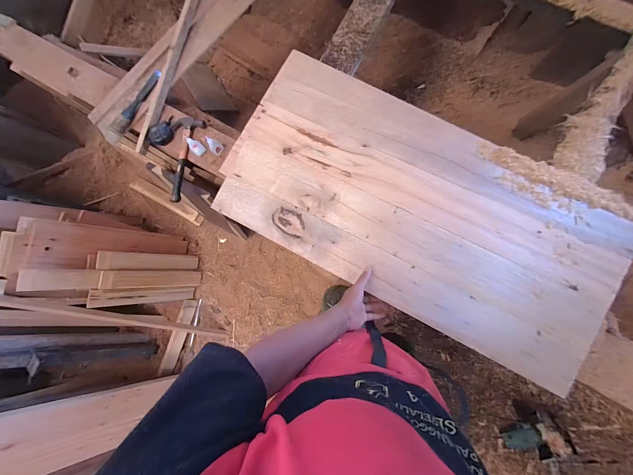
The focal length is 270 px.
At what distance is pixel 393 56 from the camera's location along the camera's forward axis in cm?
148.1

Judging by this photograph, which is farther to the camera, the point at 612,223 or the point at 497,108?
the point at 497,108

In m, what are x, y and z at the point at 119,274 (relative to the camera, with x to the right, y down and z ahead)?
(-0.934, 0.178, 1.262)

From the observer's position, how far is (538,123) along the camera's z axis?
3.909ft

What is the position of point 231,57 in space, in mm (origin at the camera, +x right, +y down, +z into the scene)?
(-496, -1043, 1546)

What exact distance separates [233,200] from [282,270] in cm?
90.9

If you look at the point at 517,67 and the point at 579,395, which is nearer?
the point at 579,395

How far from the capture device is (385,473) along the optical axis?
0.584ft

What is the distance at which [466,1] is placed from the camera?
1.216 meters

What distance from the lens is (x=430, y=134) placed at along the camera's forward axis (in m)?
0.671

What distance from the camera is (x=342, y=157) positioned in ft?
2.227

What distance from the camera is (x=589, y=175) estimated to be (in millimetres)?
633

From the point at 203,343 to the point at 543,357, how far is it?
5.345 ft

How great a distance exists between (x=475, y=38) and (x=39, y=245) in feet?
7.066

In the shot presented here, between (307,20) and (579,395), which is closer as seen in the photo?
(579,395)

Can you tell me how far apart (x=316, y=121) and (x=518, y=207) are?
531 millimetres

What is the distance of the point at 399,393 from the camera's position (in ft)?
1.052

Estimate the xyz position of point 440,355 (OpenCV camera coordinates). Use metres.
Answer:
(0.639, 0.606, 1.367)

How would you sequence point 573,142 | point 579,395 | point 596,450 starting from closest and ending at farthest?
point 573,142 < point 579,395 < point 596,450

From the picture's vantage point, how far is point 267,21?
5.365ft

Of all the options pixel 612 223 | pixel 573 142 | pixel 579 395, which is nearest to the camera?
pixel 612 223

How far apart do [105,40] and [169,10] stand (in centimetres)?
42.6

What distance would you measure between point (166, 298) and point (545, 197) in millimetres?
1771
